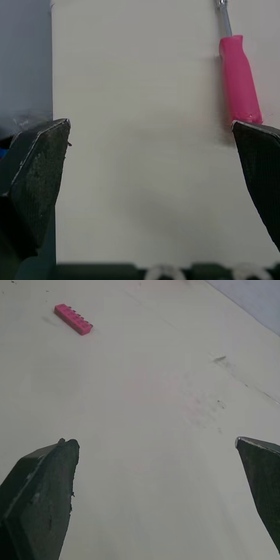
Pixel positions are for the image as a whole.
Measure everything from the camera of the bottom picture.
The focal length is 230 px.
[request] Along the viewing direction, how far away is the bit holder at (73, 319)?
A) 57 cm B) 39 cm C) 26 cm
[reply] C
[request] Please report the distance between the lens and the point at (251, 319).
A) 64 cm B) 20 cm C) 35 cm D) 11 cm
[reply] A
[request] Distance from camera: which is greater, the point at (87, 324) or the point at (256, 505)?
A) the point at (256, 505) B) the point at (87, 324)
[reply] B
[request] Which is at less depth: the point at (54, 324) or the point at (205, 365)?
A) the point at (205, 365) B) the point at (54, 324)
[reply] B
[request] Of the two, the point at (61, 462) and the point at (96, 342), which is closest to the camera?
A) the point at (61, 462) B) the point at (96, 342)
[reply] A
